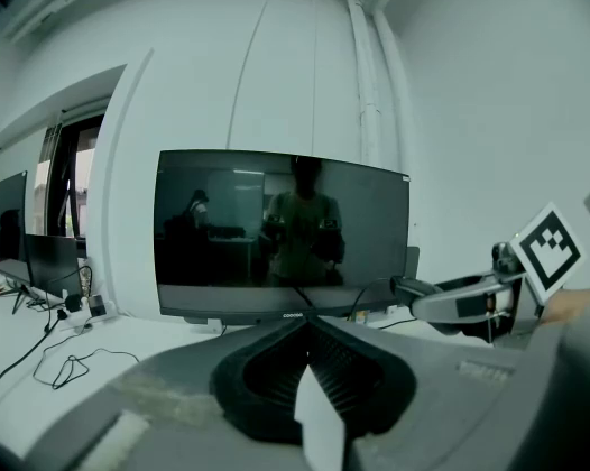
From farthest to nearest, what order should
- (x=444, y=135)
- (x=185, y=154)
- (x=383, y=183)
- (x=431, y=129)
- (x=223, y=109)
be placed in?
(x=431, y=129), (x=444, y=135), (x=223, y=109), (x=383, y=183), (x=185, y=154)

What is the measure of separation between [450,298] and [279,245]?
289mm

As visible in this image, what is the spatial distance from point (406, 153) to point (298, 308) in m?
0.727

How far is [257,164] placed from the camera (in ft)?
1.062

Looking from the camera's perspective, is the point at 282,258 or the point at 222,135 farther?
the point at 222,135

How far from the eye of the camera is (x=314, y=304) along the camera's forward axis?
368mm

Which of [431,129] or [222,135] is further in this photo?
[431,129]

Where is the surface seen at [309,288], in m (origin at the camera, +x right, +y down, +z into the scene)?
(0.030, 0.117, 0.362)

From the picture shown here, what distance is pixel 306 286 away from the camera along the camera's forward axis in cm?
36.1

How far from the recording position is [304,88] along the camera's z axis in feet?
1.791

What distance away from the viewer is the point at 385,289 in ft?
1.305

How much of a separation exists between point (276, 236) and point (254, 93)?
570 mm

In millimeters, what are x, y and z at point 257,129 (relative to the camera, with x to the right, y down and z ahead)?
(-135, -371, 528)

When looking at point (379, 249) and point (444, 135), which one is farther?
point (444, 135)

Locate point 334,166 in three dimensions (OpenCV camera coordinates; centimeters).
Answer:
(8.7, -15.2, 34.9)

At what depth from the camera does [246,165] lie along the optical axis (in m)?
0.320

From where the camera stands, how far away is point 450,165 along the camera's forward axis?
0.557 metres

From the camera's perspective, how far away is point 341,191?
1.168 ft

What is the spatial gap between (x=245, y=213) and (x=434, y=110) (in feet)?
3.361

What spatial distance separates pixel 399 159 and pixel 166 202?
83.8 cm

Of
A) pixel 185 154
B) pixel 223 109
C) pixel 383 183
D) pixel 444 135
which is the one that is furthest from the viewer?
pixel 444 135

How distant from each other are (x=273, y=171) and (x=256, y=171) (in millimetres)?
34

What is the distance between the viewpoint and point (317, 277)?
0.363 meters
